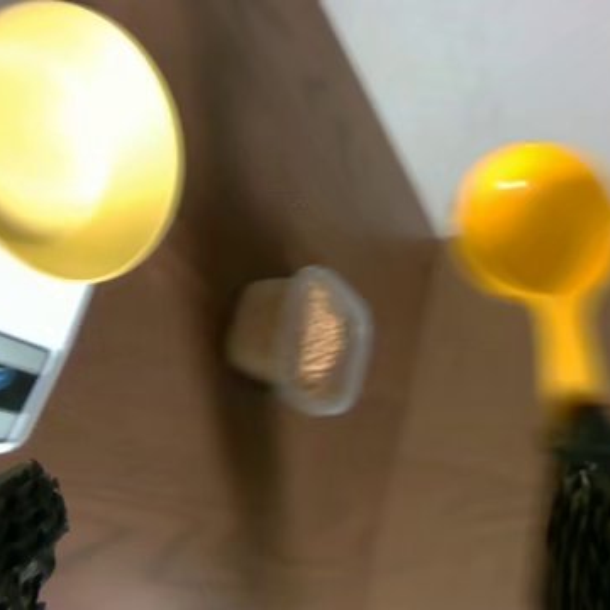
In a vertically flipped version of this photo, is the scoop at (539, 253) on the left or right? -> right
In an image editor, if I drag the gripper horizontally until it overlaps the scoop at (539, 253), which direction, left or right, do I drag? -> right
